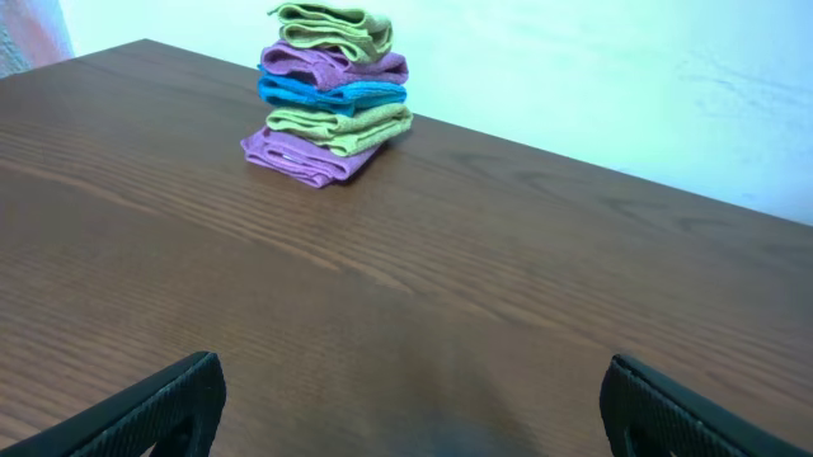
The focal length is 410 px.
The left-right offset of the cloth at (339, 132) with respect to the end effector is 2.8 inches to the left.
